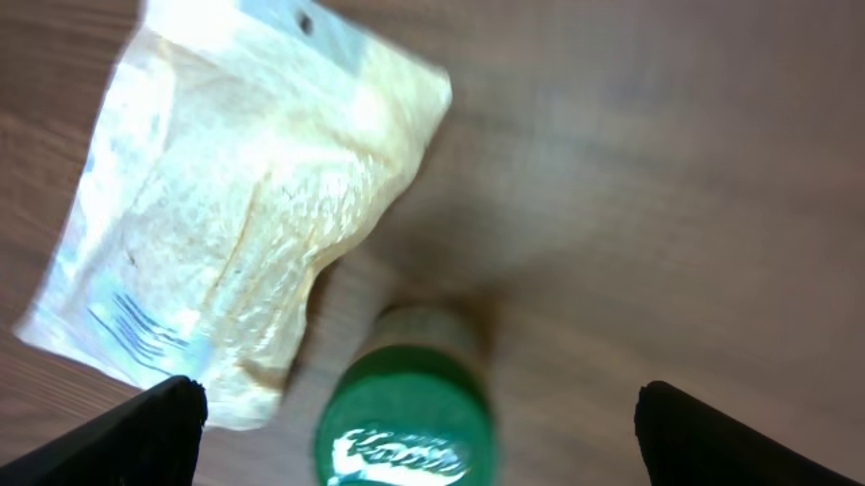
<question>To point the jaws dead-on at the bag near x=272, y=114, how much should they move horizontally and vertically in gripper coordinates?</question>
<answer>71 millimetres left and 42 millimetres up</answer>
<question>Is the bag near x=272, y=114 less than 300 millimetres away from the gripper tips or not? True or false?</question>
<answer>True</answer>
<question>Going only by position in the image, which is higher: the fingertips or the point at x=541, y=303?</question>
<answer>The point at x=541, y=303</answer>
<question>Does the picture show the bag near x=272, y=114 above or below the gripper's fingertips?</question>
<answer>Above</answer>
